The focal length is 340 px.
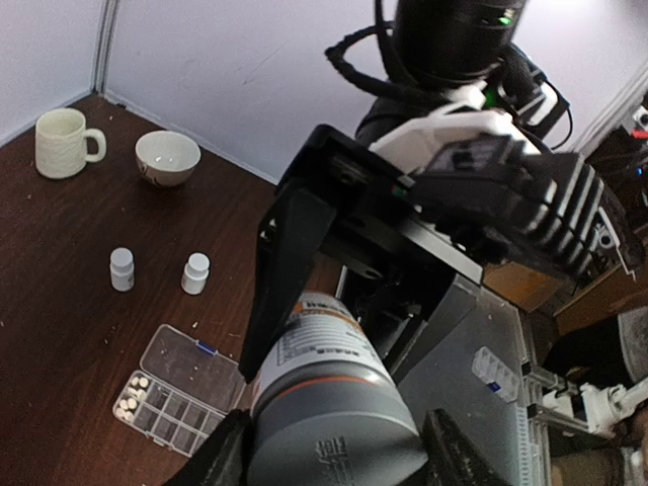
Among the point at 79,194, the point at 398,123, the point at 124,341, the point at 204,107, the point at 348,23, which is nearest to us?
the point at 398,123

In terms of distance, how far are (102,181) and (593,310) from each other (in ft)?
10.441

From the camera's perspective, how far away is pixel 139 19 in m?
0.547

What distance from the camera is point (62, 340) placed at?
0.319 metres

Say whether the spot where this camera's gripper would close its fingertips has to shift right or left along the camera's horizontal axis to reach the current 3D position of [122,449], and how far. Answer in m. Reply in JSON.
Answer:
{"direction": "left", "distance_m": 0.236}

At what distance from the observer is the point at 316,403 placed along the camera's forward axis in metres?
0.079

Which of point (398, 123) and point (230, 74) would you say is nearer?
point (398, 123)

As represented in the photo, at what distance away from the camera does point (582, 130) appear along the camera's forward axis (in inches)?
20.97

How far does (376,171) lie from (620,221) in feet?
2.049

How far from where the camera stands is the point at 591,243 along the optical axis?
0.208 feet

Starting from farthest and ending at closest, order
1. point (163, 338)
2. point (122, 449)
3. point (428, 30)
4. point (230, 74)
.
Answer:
point (230, 74), point (163, 338), point (122, 449), point (428, 30)

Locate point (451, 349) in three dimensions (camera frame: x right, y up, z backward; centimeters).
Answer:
(23.2, -19.0, -62.9)

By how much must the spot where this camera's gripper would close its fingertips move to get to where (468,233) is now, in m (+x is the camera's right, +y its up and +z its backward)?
(0.039, 0.059, -0.002)

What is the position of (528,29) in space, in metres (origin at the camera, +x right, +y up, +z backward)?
(0.345, 0.397, -0.448)

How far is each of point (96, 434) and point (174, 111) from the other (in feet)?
2.219

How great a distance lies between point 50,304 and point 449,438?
1.560 feet

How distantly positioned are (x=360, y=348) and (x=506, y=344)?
766mm

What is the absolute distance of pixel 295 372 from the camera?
0.313ft

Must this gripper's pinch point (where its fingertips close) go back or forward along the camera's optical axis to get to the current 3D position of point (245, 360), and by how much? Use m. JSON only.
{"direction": "forward", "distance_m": 0.032}

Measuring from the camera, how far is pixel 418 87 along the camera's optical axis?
0.505 feet

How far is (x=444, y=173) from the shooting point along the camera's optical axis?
0.087 metres

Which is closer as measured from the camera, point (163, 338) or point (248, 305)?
point (163, 338)

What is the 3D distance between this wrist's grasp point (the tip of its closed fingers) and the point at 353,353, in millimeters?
25

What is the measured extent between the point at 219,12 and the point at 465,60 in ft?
2.052

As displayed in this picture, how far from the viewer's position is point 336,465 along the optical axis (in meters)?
0.076

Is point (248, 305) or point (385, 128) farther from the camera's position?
point (248, 305)

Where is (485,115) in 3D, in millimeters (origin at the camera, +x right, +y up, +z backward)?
(40, 36, -79)
